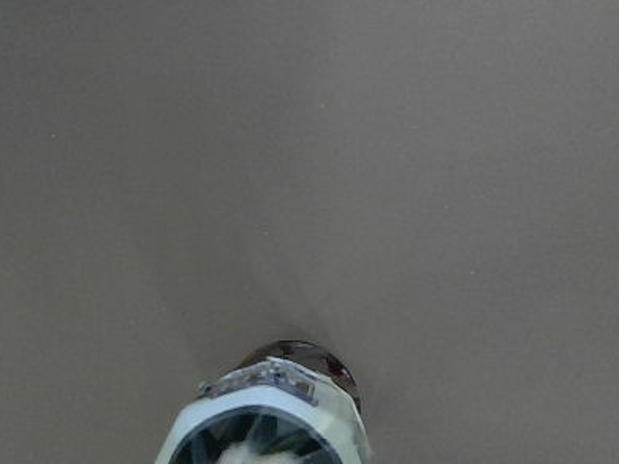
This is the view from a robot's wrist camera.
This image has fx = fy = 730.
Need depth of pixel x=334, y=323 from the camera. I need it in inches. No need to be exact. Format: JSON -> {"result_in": 14}
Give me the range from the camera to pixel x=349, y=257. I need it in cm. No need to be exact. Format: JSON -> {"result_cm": 36}
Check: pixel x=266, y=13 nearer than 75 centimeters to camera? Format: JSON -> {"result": true}
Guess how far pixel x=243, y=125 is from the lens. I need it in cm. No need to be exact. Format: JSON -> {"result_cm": 37}
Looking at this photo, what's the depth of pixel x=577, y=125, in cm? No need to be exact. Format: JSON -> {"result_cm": 36}
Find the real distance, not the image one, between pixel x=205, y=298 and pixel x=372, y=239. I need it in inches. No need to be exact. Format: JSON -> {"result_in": 3}
